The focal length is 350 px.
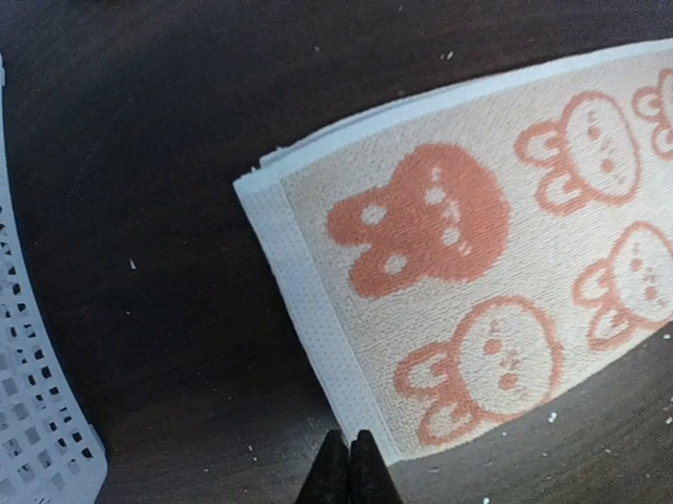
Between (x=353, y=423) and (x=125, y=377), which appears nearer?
(x=353, y=423)

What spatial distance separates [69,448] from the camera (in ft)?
0.36

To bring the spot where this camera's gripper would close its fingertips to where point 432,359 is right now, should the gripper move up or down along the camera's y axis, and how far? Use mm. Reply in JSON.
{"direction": "up", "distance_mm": 18}

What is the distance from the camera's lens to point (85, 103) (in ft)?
0.44

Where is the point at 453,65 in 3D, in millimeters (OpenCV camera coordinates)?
(45, -81, 126)

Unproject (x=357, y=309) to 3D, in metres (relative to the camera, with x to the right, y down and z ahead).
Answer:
(0.004, 0.016, 0.121)

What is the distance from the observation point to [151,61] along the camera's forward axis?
0.13m

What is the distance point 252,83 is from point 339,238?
75mm

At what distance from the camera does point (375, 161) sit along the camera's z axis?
12.1 centimetres

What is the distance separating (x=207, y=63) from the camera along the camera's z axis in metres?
0.13

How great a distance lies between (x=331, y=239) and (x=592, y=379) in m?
0.13

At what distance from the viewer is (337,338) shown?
119 millimetres

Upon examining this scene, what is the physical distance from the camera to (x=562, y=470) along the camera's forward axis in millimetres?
128

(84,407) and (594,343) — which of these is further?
(84,407)

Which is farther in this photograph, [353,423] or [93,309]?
[93,309]

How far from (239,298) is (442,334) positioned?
3.04 inches

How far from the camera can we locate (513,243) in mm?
121

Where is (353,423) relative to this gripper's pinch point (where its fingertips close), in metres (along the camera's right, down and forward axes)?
(0.002, 0.004, 0.022)

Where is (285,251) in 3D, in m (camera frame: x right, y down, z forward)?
(-0.021, -0.004, 0.123)

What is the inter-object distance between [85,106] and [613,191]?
0.819ft

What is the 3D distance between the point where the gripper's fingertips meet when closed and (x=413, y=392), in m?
0.03

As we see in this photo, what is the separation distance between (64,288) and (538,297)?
0.21 m

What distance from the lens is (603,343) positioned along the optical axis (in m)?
0.12

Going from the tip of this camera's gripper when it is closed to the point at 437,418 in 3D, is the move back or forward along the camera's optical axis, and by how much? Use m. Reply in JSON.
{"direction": "forward", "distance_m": 0.022}

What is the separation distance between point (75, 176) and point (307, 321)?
13.5cm
